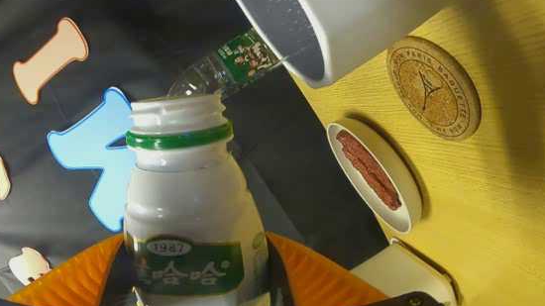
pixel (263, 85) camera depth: 69.1 centimeters
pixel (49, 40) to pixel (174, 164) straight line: 85.1 centimeters
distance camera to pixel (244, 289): 11.3 centimeters
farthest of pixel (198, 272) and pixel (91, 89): pixel (91, 89)
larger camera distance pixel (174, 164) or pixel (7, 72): pixel (7, 72)
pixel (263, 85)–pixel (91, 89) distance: 42.3 centimeters
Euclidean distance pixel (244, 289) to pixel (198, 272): 2.1 centimeters
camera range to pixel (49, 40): 65.8 centimeters
